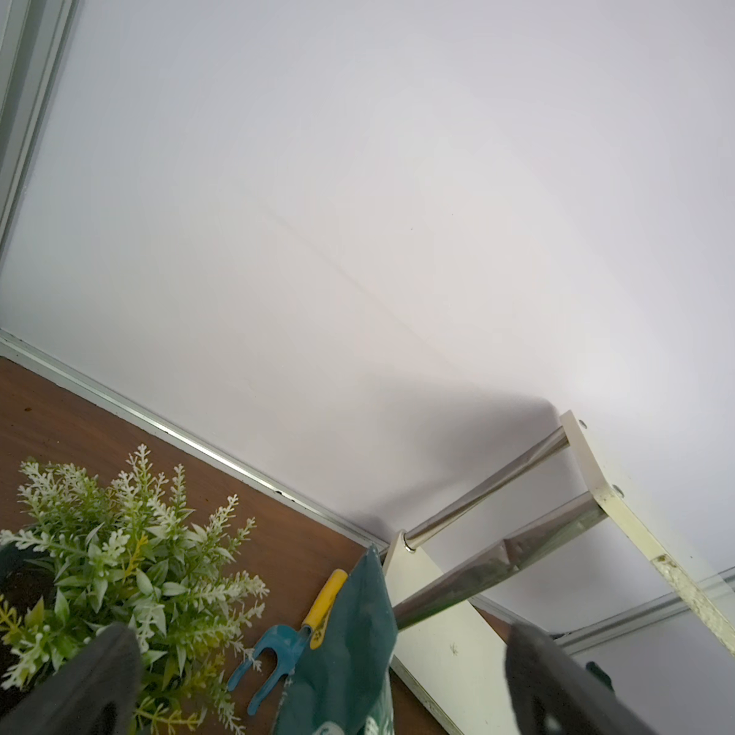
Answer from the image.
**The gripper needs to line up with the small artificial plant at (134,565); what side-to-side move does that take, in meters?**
Left by 0.094 meters.

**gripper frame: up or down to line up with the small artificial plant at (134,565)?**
Down.

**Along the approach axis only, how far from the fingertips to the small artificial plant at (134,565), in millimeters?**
Around 91 millimeters.

